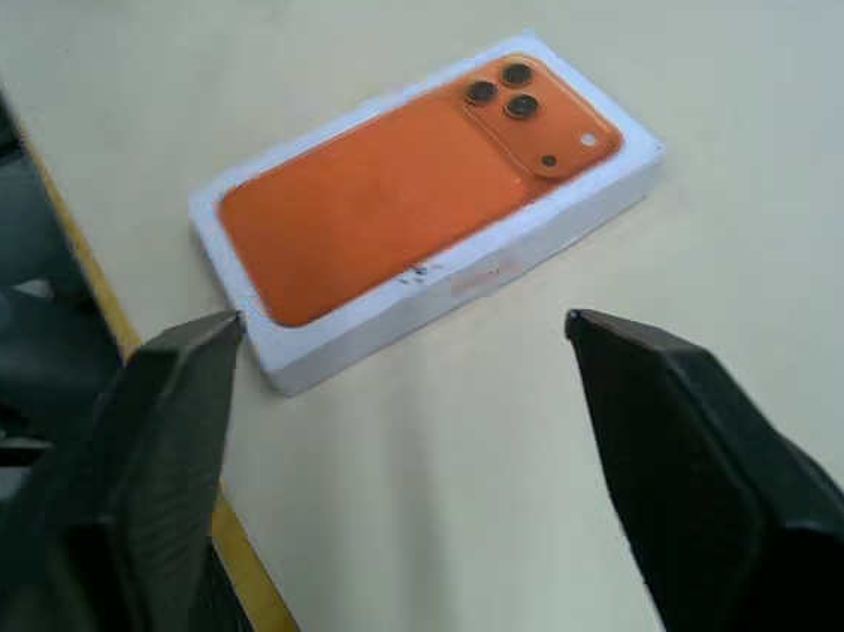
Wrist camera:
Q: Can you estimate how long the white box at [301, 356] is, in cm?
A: ~16cm.
